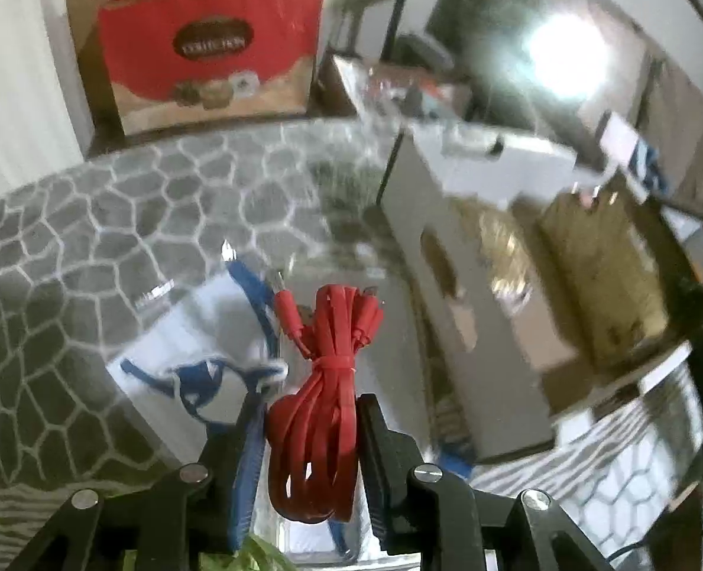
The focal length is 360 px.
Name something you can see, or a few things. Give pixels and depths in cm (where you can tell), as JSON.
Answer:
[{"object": "clear plastic bag", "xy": [391, 355]}, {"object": "blue cable", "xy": [253, 291]}, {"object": "white box", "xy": [443, 286], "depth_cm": 19.1}, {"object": "bundled red flat cable", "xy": [322, 357]}]

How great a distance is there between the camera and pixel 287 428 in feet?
0.330

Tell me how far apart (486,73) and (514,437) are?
0.840 m

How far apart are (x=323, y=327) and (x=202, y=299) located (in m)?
0.093

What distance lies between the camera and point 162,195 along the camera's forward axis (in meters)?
0.217

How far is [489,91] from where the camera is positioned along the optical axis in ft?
2.390

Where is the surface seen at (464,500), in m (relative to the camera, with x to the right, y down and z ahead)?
(0.026, 0.046, 0.067)

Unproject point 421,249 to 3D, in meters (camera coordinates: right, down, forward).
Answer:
(0.040, -0.021, 0.204)

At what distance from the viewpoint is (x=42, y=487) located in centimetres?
11.1

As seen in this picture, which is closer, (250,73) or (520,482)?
(520,482)

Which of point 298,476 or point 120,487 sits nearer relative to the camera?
point 298,476

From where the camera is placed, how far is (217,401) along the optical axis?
6.06 inches

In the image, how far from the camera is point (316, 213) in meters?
0.234

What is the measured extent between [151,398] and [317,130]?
23.5 centimetres

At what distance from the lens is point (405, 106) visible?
656 millimetres

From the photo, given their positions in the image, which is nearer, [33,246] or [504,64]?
[33,246]

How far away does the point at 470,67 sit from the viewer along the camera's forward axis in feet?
2.543

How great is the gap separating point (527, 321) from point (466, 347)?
0.078 meters
